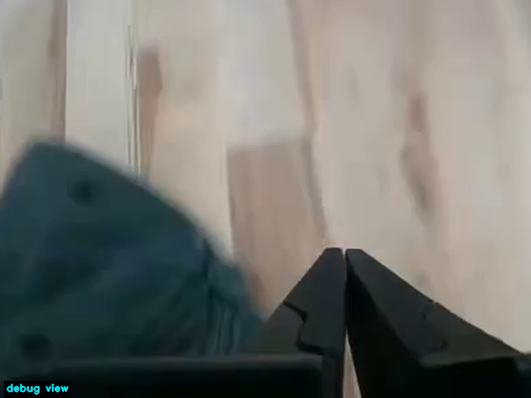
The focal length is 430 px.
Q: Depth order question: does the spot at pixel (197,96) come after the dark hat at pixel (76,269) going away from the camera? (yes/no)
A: yes
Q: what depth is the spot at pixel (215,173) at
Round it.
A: 20 cm
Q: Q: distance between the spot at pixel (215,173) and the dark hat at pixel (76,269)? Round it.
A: 7 cm
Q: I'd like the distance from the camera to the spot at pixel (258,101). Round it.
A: 20 cm
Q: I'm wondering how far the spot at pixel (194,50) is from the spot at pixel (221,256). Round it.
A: 10 cm
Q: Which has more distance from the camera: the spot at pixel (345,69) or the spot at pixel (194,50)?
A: the spot at pixel (194,50)
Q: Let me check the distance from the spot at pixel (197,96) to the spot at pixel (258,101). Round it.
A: 3 cm
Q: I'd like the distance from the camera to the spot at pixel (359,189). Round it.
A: 18 cm
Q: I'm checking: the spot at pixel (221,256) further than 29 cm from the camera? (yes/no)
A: no
